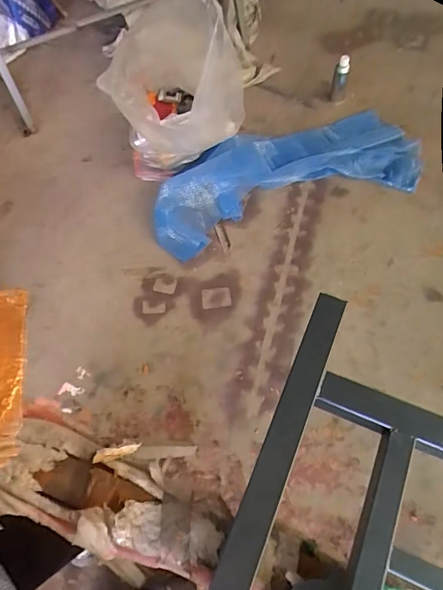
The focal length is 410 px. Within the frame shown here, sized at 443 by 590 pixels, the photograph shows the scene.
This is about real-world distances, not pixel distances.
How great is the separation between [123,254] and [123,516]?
1208mm

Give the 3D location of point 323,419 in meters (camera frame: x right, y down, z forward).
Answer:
(0.302, 0.369, 1.219)

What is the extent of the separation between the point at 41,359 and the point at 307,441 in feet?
2.962

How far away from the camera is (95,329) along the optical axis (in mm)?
1441

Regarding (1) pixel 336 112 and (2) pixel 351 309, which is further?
(1) pixel 336 112

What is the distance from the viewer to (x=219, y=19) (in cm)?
116.6

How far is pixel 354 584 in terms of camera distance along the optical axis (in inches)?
17.00

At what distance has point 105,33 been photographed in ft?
7.981

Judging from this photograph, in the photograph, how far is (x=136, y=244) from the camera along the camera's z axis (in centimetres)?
161.5

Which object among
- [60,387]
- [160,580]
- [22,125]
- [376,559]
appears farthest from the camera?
[22,125]

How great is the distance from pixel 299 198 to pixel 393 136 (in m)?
0.575

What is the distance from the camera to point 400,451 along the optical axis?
1.562 feet

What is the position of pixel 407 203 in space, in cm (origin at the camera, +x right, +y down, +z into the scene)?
(77.4, -38.0, 171.3)

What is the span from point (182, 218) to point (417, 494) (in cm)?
119.1

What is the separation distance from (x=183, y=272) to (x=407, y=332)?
2.662ft

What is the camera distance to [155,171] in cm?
176.3

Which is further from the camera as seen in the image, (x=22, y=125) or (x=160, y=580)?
(x=22, y=125)

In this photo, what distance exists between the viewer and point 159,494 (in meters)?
0.513

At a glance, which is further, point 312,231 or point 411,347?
point 312,231

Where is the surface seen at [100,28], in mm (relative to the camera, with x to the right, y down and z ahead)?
(-694, -1524, 2355)

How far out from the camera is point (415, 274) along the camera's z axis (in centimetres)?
155.7

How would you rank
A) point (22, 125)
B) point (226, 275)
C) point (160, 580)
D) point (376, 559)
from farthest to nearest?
1. point (22, 125)
2. point (226, 275)
3. point (160, 580)
4. point (376, 559)

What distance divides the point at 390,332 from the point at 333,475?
0.510 m
